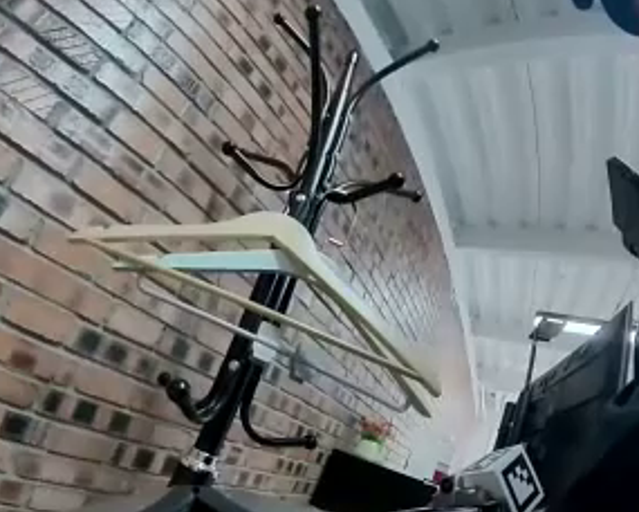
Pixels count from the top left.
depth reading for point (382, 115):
1510 mm.
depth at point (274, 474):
911 mm.
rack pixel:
(294, 200)
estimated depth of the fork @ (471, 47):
Can't see any fork.
